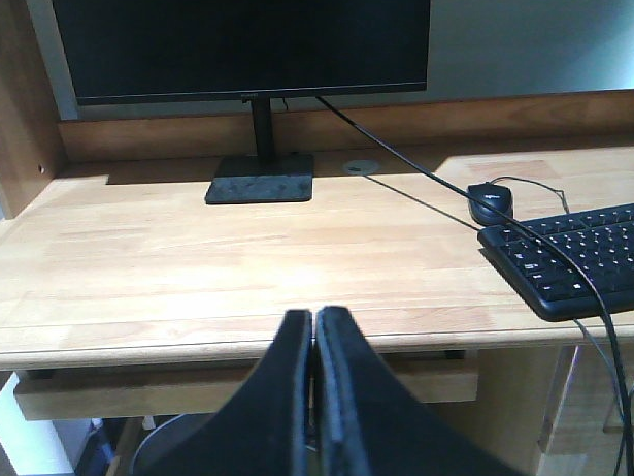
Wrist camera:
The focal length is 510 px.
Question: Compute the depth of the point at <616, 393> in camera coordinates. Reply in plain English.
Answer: The camera is 53.7 centimeters from the point at <616, 393>.

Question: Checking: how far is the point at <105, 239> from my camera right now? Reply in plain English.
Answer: Roughly 74.4 centimeters.

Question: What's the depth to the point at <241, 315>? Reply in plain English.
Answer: It's about 58.1 centimeters away.

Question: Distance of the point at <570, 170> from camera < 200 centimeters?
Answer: Yes

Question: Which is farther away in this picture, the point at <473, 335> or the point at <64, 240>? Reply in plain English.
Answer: My answer is the point at <64, 240>.

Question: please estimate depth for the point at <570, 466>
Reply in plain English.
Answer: The camera is 67.2 centimeters from the point at <570, 466>.

